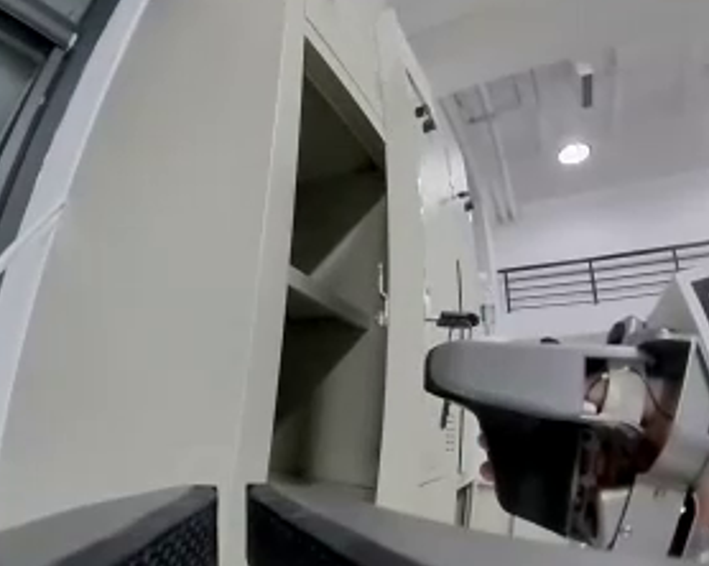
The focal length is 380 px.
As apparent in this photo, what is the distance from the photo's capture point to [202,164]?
0.993 ft

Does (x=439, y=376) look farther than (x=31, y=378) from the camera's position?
No

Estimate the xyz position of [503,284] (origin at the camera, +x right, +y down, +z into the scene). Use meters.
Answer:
(2.617, 0.021, 6.937)

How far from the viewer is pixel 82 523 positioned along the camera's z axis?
6.4cm

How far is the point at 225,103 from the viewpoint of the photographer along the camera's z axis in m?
0.319

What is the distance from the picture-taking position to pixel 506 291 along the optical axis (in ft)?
22.607

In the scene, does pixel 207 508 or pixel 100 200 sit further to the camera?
pixel 100 200

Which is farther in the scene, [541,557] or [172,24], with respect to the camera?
[172,24]

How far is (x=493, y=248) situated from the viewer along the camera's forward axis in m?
7.145

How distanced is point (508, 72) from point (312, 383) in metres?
1.999

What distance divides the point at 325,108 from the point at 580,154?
662.1 centimetres

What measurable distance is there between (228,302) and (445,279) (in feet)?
1.768

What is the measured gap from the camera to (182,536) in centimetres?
7.9

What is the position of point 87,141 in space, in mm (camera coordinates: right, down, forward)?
(-424, -243, 507)

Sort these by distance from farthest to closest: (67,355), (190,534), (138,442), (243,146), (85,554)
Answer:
(67,355) > (243,146) > (138,442) > (190,534) > (85,554)

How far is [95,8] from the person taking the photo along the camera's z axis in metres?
0.857

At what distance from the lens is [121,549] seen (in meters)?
0.058

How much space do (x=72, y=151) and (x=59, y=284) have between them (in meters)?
0.338

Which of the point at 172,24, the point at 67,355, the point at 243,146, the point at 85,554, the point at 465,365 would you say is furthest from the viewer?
the point at 172,24

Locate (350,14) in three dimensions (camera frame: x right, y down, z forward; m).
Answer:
(0.015, -0.392, 0.510)

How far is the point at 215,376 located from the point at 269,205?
0.118m

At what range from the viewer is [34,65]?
73.3 cm

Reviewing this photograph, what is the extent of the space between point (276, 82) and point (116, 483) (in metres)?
0.343
